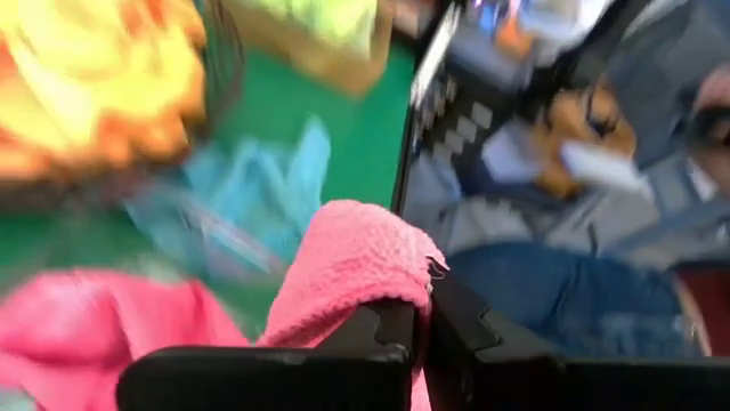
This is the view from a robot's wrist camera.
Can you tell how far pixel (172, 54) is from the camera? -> about 32.4 cm
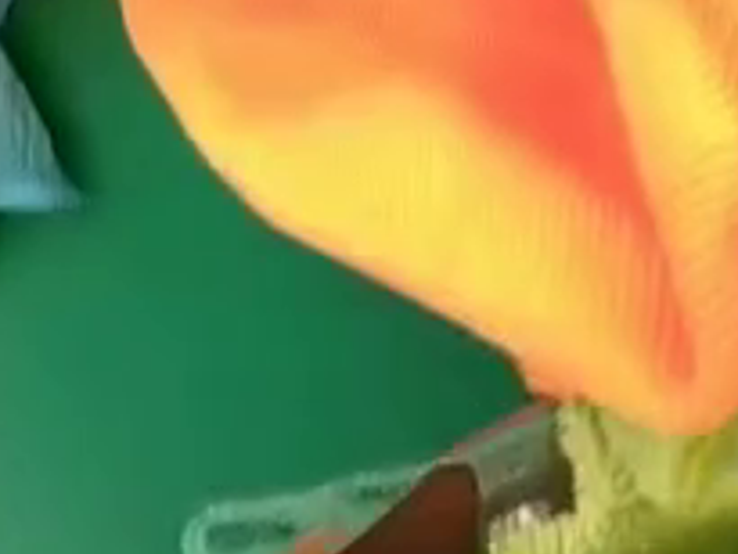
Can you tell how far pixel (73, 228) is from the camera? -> about 28.5 cm
